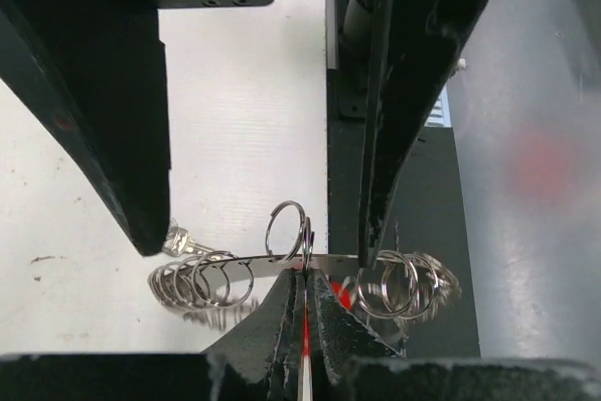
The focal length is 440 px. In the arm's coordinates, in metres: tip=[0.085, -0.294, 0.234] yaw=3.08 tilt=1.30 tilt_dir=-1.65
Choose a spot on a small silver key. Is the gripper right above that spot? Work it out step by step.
Small silver key: at (178, 246)
Going straight down, the gripper lands at: (292, 359)
Offset right in the image ~ -0.093 m
Offset up in the image ~ 0.084 m
Image right, in the arm's axes = (cos(yaw), sin(yaw)) = (cos(3.08), sin(3.08)) = (-0.998, 0.062)
Image up, in the arm's axes = (-sin(yaw), cos(yaw)) = (-0.062, -0.998)
Move = offset right * image right + offset up * image up = -0.093 * (-0.998, 0.062) + 0.084 * (-0.062, -0.998) = (0.088, -0.090) m
Target = tip + move = (0.085, -0.294) + (0.088, -0.090) = (0.173, -0.384) m
Length of the move = sqrt(0.088**2 + (-0.090)**2) = 0.126 m
Lined up (within 0.02 m)? 0.126 >= 0.02, so no
